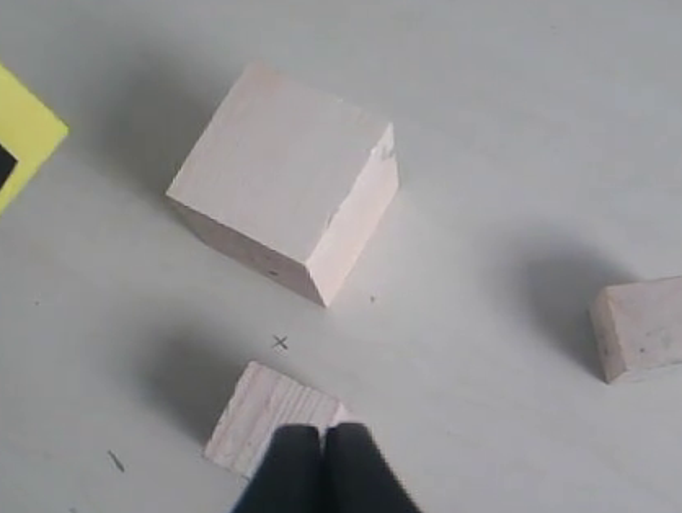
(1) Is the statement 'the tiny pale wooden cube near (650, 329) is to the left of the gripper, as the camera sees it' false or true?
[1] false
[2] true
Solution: [1]
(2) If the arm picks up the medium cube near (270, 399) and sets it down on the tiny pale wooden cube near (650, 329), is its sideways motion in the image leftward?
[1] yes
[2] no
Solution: [2]
